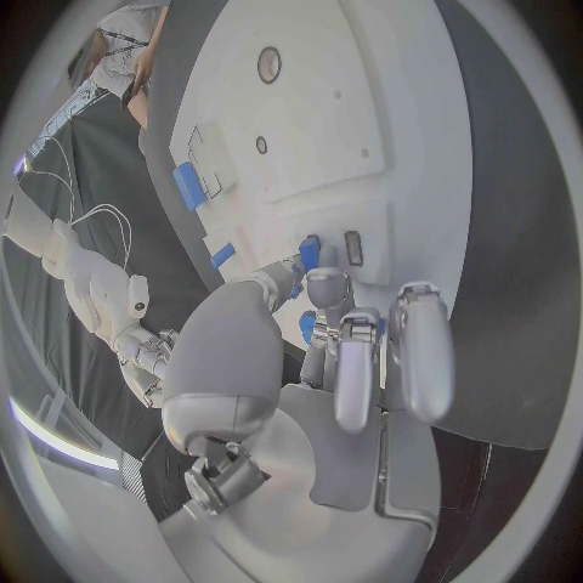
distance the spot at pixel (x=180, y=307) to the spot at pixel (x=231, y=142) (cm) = 115.1
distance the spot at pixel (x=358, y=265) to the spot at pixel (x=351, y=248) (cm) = 1.3
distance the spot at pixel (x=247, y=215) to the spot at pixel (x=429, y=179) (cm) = 18.1
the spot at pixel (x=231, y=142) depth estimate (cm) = 13.4
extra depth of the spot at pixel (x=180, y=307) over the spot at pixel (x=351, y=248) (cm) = 88.1
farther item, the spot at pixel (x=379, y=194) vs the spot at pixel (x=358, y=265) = spot at pixel (x=358, y=265)
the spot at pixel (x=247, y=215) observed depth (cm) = 18.5
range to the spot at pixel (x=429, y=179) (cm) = 6.3
